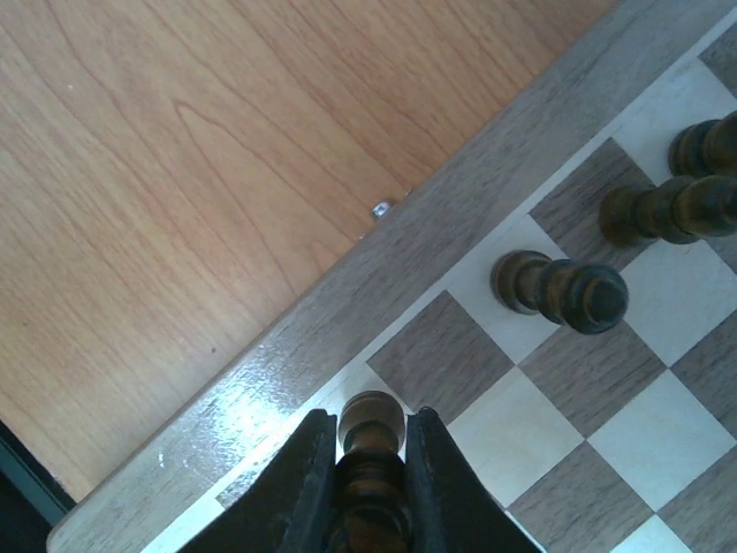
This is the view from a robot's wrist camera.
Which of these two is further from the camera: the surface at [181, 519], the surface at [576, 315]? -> the surface at [181, 519]
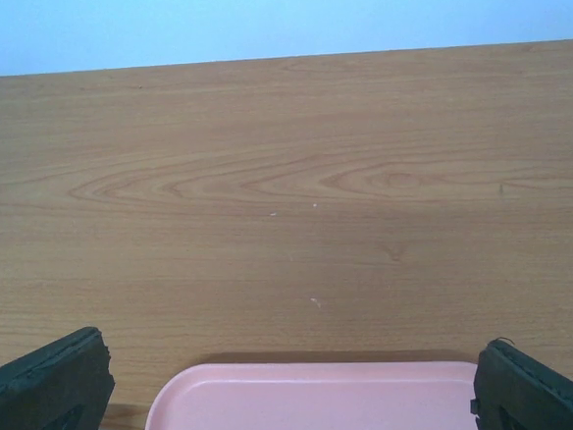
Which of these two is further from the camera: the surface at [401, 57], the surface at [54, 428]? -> the surface at [401, 57]
